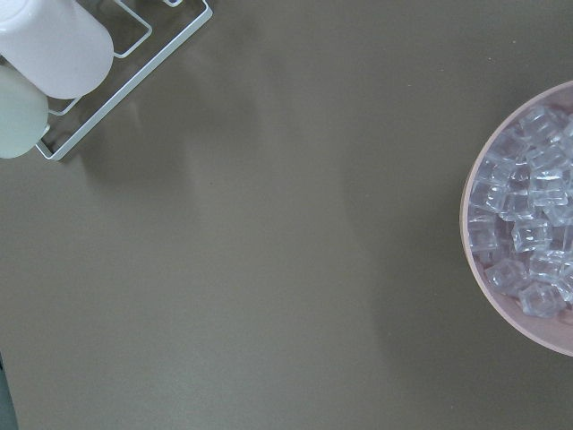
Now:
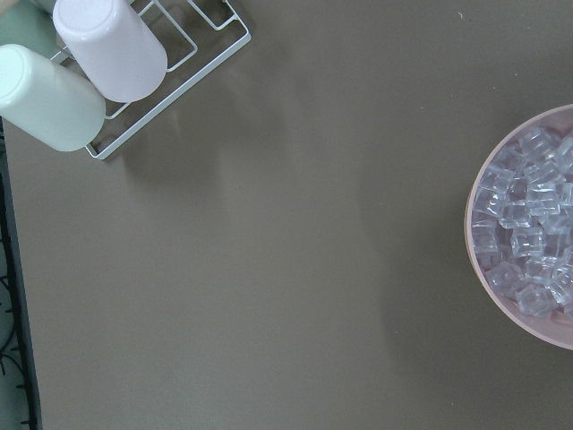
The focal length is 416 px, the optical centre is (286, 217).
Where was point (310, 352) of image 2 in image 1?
[297, 359]
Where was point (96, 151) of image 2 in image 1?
[50, 151]
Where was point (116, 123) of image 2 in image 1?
[70, 118]
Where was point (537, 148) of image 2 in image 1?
[541, 130]
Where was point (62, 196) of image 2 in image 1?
[18, 202]
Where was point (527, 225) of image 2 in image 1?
[531, 217]
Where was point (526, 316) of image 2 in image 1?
[531, 317]
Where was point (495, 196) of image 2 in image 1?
[494, 189]
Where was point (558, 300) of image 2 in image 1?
[565, 298]
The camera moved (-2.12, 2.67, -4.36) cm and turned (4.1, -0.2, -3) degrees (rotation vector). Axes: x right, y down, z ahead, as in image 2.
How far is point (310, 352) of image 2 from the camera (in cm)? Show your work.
In image 1: (297, 359)
Lens distortion: small
Without the rotation = (297, 359) rotated by (-4.1, 0.2, 3) degrees = (290, 394)
Disparity in y = 394 - 352 = 42 px
Pixels from centre = 394 - 217 = 177 px
Depth = (focal length · move down - pixels from centre · move ahead) / disparity = (416 · 2.67 - 177 · (-4.36)) / 42 = (1110.72 - (-771.72)) / 42 = 1882.44 / 42 = 44.8 cm
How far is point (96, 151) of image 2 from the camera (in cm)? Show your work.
In image 1: (50, 151)
Lens distortion: small
Without the rotation = (50, 151) rotated by (-4.1, 0.2, 3) degrees = (57, 169)
Disparity in x = 57 - 96 = -39 px
Pixels from centre = 57 - 286 = -229 px
Depth = (focal length · move right - pixels from centre · move ahead) / disparity = (416 · (-2.12) - (-229) · (-4.36)) / (-39) = (-881.92 - 998.44) / (-39) = -1880.36 / (-39) = 48.2 cm
